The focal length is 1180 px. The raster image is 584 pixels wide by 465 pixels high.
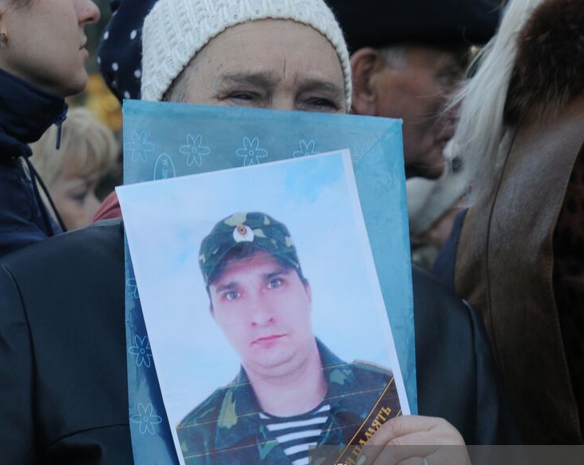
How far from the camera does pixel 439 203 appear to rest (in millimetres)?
4780

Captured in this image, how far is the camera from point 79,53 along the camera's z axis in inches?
101

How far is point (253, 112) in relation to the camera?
188 centimetres

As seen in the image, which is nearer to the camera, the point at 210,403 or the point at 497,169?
the point at 210,403

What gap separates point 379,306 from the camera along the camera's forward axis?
71.7 inches

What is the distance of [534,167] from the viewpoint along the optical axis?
2.41 meters

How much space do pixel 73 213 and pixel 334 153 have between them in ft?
9.75

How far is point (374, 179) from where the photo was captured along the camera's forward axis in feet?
6.13

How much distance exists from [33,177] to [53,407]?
92 cm

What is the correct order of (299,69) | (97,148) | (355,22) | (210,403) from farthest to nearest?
(97,148), (355,22), (299,69), (210,403)

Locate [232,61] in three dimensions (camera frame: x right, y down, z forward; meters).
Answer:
(-0.10, -0.30, 2.11)

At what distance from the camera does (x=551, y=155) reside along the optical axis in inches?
92.7

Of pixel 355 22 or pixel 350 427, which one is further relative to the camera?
pixel 355 22

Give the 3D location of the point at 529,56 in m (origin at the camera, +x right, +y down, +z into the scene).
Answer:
(0.50, -0.37, 2.49)

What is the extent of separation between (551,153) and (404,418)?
80 cm

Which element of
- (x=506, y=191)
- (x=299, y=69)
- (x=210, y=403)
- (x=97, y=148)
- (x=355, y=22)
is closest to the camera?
(x=210, y=403)

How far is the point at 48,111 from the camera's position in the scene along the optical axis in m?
2.43

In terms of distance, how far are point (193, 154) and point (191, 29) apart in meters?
0.40

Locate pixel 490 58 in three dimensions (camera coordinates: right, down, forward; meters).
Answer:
(0.45, -0.40, 2.67)

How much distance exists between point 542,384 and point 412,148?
128 cm

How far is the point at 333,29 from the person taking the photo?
7.27ft

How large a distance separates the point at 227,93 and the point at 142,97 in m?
0.26

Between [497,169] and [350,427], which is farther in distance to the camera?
[497,169]
